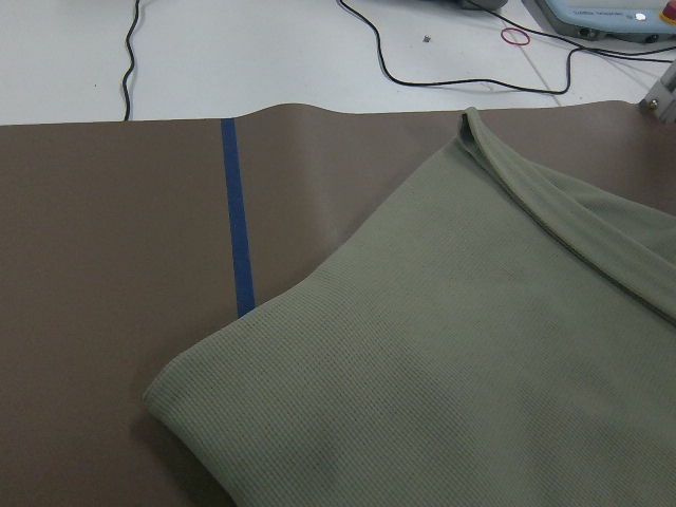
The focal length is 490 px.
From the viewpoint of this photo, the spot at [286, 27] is 635 millimeters away.
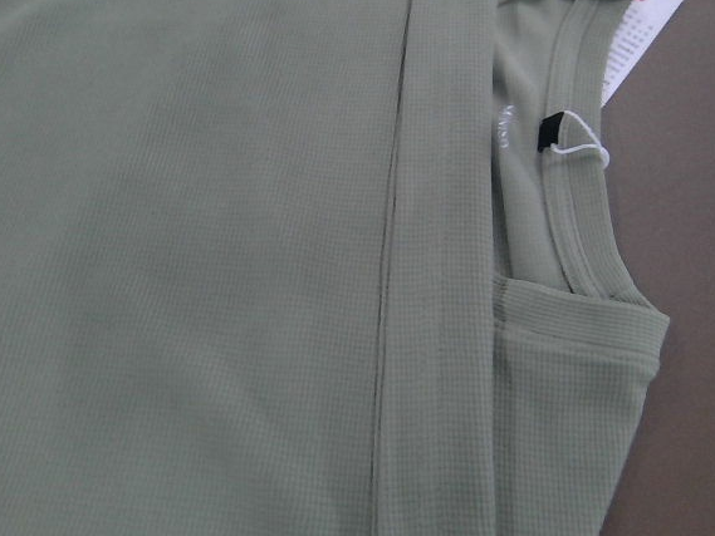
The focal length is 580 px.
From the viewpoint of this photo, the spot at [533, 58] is 267 millimeters away.
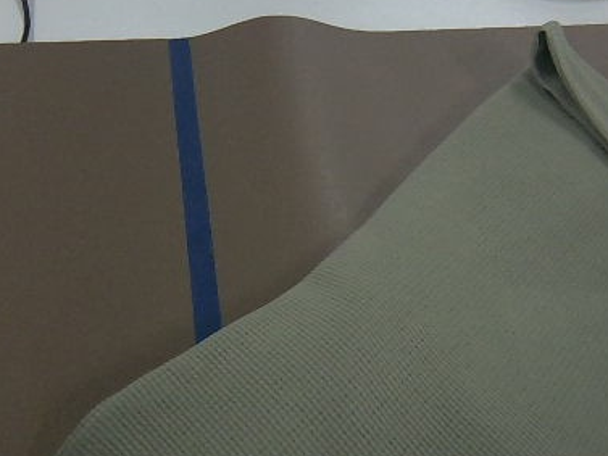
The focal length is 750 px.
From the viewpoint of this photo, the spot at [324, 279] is 293 millimeters away.
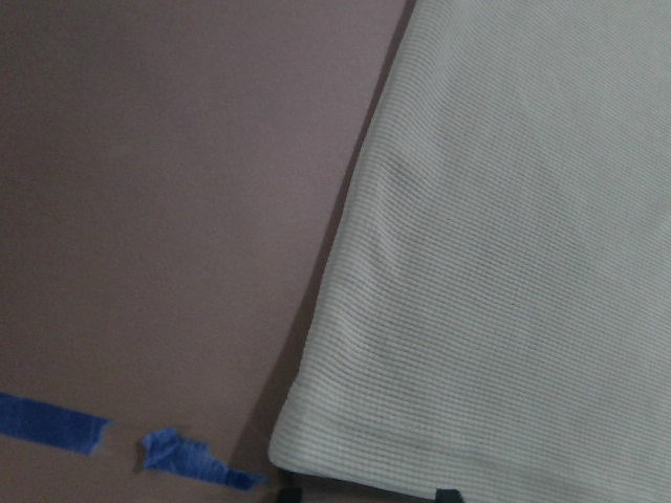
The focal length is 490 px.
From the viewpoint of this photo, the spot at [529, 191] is 199 millimeters away.
